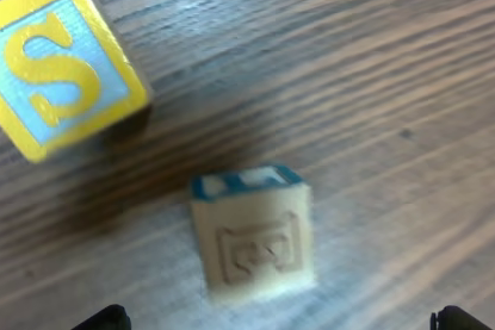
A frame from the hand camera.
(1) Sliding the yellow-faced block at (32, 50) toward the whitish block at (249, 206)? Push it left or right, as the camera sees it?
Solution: right
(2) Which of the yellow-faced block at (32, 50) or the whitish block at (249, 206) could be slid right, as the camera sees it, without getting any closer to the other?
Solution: the whitish block
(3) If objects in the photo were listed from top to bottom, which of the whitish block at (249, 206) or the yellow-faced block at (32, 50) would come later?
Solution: the whitish block
